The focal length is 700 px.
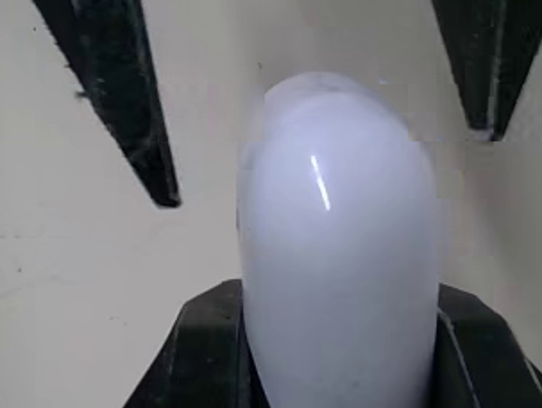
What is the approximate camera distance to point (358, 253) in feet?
0.209

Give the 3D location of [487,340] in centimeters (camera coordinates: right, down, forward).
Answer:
(2.2, 1.4, 7.1)

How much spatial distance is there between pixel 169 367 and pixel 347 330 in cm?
1.8

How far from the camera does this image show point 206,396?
64mm

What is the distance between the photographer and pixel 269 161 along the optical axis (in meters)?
0.068

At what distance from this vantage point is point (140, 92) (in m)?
0.079

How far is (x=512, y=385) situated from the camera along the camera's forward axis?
65 millimetres

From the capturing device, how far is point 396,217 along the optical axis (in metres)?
0.065

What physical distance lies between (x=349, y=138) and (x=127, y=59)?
0.028 metres

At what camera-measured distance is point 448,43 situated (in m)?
0.102

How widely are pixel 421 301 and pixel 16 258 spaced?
163 mm

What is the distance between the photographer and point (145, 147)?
81 mm

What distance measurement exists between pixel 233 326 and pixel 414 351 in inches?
0.74

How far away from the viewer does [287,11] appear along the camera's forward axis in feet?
0.726

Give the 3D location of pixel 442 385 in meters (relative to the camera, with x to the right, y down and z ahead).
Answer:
(0.018, 0.019, 0.073)

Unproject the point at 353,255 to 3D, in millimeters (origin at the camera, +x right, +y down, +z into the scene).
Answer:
(7, 5, 64)

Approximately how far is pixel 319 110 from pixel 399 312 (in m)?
0.021
